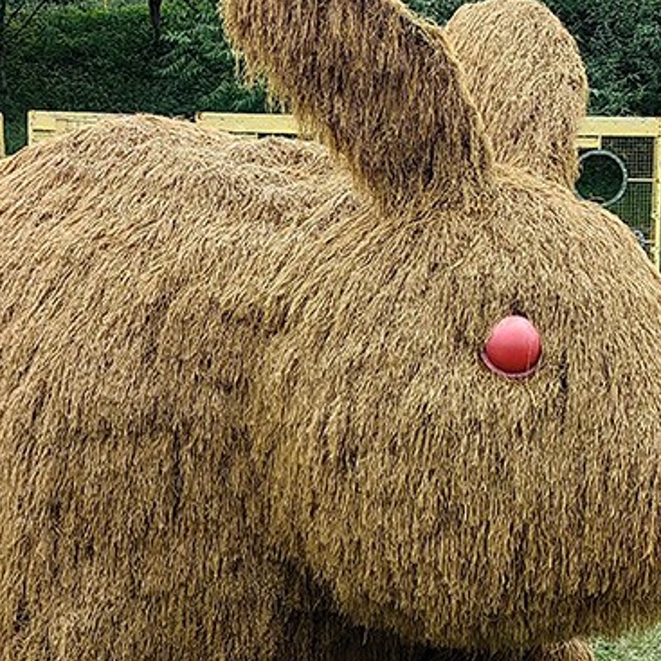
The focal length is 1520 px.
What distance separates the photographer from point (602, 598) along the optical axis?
11.1 ft

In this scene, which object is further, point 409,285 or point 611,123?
point 611,123

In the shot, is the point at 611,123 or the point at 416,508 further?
the point at 611,123

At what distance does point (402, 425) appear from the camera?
338cm

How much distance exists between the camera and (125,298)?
12.5 feet

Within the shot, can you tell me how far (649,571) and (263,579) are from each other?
946 millimetres

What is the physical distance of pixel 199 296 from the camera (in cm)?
378

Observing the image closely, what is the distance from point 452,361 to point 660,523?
1.86 feet

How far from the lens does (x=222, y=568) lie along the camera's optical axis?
373 cm

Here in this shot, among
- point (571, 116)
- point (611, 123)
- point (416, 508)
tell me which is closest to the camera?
point (416, 508)

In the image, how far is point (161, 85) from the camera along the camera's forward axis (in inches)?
807

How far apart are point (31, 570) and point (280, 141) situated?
1421 mm

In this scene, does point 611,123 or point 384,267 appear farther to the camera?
point 611,123

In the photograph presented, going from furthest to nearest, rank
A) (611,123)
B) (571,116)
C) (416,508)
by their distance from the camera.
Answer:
(611,123)
(571,116)
(416,508)

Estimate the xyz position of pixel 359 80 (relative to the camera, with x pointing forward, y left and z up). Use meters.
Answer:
(3.47, -0.07, 0.57)

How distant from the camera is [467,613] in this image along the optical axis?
3.40 meters

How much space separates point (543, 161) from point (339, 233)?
59 cm

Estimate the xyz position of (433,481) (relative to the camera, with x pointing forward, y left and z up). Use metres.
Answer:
(3.35, -0.22, -0.33)

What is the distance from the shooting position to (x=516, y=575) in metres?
3.33

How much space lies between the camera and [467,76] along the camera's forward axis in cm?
403

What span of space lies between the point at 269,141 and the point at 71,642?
1519 millimetres

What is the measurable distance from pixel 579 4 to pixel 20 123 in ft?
24.8

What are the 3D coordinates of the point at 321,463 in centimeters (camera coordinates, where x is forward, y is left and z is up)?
(346, 2, -30)
